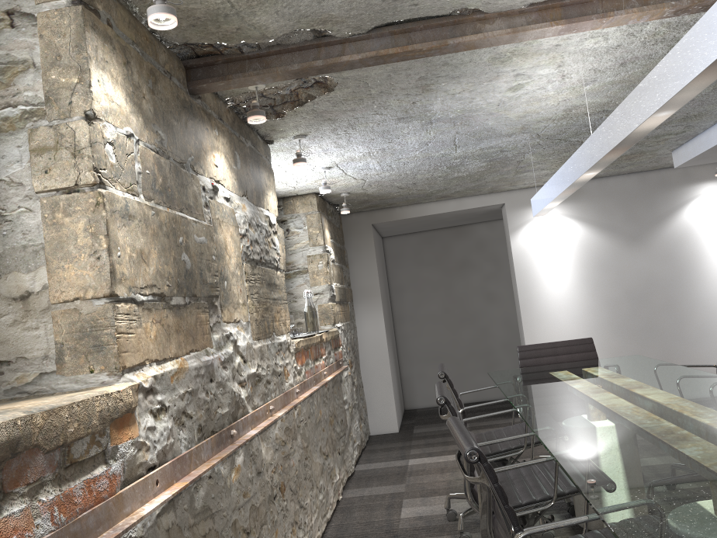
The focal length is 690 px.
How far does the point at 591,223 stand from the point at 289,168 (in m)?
3.34

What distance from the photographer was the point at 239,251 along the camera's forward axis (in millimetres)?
2857

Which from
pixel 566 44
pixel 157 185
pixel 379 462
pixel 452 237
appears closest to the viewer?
pixel 157 185

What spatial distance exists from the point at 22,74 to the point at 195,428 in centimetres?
110

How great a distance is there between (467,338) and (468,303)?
0.40 meters

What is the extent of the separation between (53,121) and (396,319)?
6.46 m

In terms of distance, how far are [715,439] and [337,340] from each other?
356 cm

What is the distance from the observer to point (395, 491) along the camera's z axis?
4479 mm

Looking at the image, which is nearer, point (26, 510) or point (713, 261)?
point (26, 510)

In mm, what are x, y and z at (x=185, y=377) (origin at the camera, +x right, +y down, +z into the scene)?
(-516, 325, 2062)

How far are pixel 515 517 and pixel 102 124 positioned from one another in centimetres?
138

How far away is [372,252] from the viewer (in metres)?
6.68

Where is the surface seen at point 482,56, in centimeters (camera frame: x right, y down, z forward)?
(51, -87, 281)

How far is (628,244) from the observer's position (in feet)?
21.1

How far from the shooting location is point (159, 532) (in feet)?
5.73

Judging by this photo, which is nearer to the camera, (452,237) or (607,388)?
(607,388)

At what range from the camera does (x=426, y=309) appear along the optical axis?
26.1 ft

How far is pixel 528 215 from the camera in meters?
6.54

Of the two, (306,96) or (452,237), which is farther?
(452,237)

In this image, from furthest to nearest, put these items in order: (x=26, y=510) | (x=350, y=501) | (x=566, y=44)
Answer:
(x=350, y=501) → (x=566, y=44) → (x=26, y=510)

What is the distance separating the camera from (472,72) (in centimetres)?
301

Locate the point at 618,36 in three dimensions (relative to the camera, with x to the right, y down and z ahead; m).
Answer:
(1.05, -0.94, 2.78)

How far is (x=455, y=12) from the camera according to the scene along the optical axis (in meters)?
2.39
